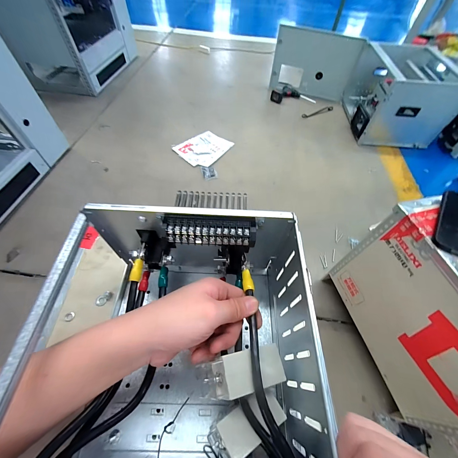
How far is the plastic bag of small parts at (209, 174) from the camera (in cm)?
119.0
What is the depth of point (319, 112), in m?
1.586
